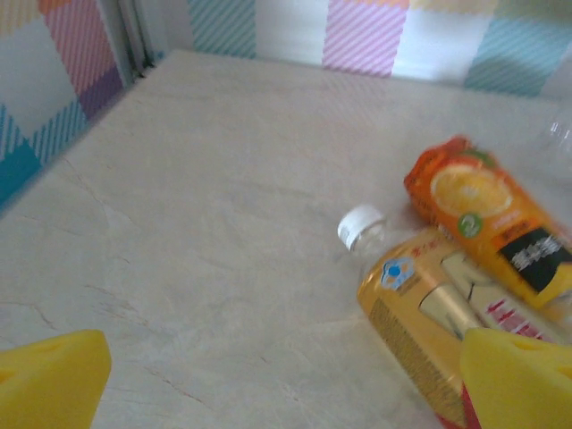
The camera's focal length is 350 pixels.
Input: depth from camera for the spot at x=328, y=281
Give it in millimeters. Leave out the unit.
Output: 239
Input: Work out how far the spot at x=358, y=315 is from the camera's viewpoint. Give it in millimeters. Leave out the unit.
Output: 223
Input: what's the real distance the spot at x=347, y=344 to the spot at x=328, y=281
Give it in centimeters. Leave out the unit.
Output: 4.4
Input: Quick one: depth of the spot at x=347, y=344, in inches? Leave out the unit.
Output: 8.3
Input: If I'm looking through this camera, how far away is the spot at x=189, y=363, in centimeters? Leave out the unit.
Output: 20.0
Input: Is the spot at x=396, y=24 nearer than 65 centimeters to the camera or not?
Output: Yes
